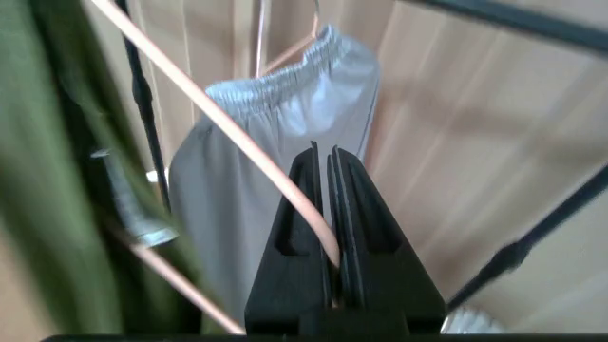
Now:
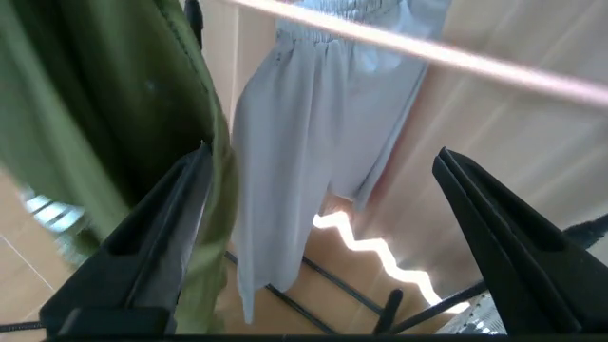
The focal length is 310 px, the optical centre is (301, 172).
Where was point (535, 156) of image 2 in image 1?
[475, 178]
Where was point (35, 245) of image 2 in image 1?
out of view
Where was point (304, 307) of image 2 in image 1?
out of view
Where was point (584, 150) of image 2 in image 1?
[514, 168]
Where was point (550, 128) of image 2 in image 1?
[482, 152]
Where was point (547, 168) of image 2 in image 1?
[488, 187]
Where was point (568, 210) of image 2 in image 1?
[515, 222]
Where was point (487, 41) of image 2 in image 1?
[412, 85]
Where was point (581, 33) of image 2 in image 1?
[485, 73]
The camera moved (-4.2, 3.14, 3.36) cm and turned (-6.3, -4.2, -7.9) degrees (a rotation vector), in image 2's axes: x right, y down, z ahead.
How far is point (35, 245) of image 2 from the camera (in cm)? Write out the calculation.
In image 1: out of view, so can't triangulate
Estimated depth: about 103.8 cm
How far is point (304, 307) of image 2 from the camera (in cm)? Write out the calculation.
In image 1: out of view, so can't triangulate
Estimated depth: about 110.0 cm
